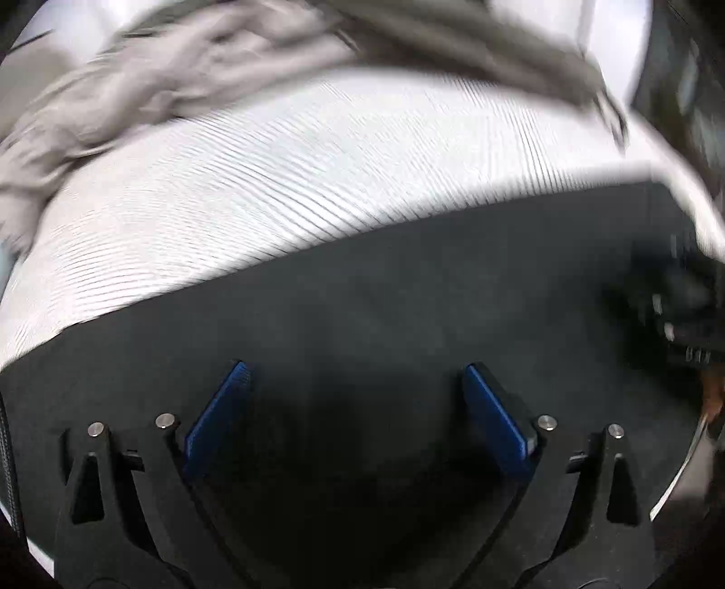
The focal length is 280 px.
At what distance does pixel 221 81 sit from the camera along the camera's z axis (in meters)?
0.33

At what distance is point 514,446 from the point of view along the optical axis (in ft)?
0.20

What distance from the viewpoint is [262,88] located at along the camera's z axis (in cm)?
35.9

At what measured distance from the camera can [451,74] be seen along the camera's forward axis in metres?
0.35
